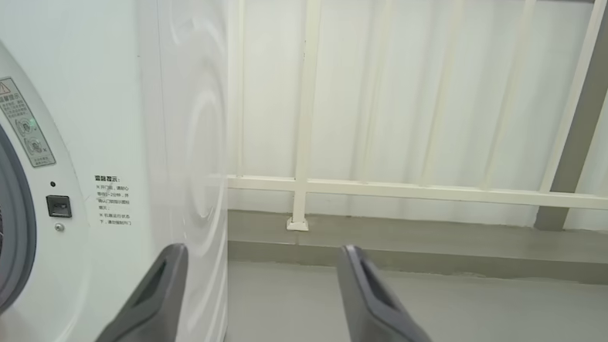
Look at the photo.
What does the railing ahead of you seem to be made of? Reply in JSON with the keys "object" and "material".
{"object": "railing", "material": "painted metal"}
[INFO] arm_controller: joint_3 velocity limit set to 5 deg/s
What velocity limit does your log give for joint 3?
5 deg/s
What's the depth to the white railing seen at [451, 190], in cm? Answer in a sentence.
It's roughly 118.1 cm from the lens.
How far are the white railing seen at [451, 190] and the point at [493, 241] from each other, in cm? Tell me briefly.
About 20.5 cm apart.
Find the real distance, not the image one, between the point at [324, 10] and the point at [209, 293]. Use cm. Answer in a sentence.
It comes to 82.7 cm.
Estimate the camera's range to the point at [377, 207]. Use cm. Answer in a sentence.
It's about 127.9 cm away.
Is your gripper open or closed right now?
It's open.
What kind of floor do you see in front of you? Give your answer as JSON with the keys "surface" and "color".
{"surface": "smooth, plain floor", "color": "grey"}
